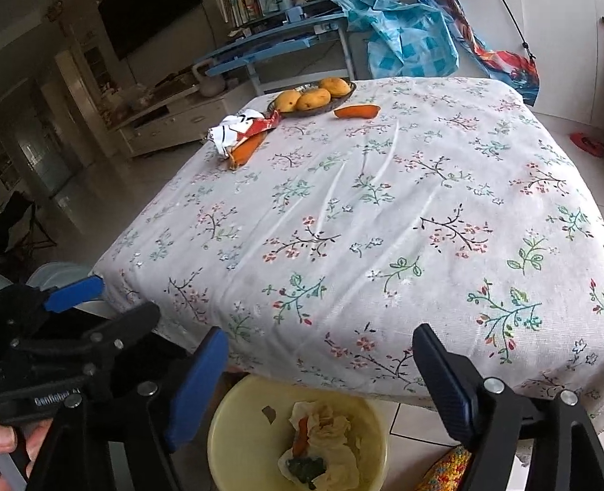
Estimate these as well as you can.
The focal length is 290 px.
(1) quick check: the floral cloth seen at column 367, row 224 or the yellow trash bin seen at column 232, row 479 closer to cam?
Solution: The floral cloth
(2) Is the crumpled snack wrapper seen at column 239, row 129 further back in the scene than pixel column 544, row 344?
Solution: Yes
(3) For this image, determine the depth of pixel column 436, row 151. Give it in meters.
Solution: 0.245 m
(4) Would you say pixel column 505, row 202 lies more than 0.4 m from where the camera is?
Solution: No
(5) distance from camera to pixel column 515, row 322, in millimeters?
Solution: 113 mm
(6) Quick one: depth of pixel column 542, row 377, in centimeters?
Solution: 10.7 cm
